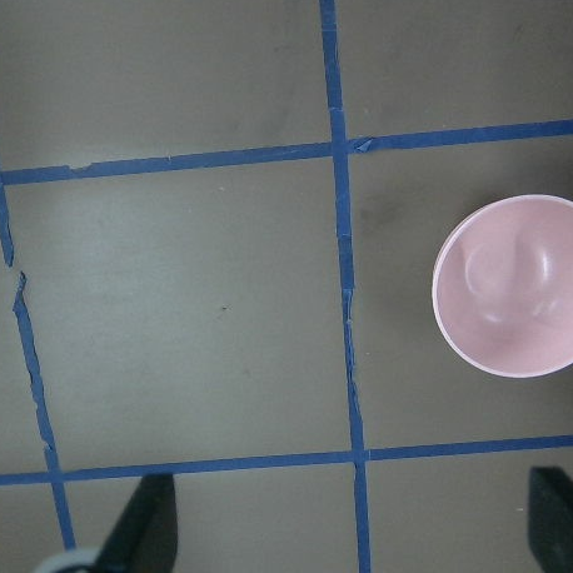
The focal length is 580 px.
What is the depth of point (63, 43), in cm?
38.3
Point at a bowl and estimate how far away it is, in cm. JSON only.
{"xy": [528, 285], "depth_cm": 41.3}
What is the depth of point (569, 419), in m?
0.44
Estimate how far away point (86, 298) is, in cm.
42.5
